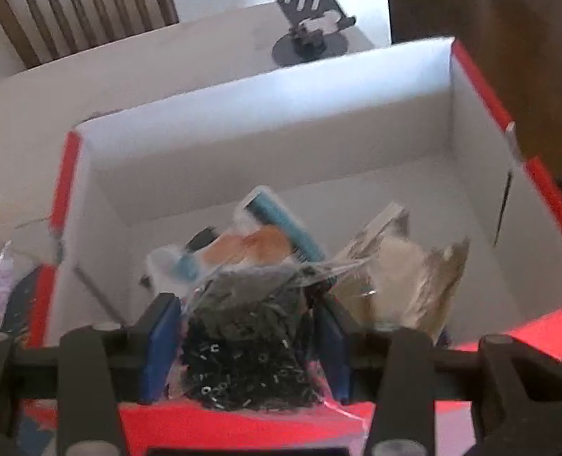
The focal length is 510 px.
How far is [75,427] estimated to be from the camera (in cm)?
6.2

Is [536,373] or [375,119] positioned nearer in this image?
[536,373]

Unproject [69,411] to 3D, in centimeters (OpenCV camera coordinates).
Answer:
(-2.9, 2.6, 6.6)

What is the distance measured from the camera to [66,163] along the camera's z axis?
325 mm

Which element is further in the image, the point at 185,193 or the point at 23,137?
the point at 23,137

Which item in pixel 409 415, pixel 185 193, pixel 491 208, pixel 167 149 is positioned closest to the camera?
pixel 409 415

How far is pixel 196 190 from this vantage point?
402 millimetres

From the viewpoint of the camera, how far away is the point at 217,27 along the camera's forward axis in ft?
1.98

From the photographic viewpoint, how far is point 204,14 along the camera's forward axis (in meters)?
1.28

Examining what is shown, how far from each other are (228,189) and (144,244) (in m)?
0.08

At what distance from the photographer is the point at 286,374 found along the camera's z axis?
12.5cm

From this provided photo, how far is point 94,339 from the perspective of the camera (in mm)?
88

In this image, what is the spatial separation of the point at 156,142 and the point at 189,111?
1.40 inches

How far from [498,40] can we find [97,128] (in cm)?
178.3

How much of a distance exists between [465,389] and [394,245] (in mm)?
210

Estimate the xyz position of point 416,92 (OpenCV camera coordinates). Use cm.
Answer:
(9.8, -9.6, 35.7)

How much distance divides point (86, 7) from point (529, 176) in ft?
4.04

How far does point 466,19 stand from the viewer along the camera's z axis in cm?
183.2

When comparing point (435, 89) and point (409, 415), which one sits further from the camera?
point (435, 89)

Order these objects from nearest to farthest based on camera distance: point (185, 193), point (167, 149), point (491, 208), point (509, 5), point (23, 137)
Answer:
point (491, 208) → point (167, 149) → point (185, 193) → point (23, 137) → point (509, 5)

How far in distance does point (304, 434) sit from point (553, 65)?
1.77 m

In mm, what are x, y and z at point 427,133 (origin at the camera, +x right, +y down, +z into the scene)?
(114, -72, 389)

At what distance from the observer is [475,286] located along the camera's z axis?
0.33 meters
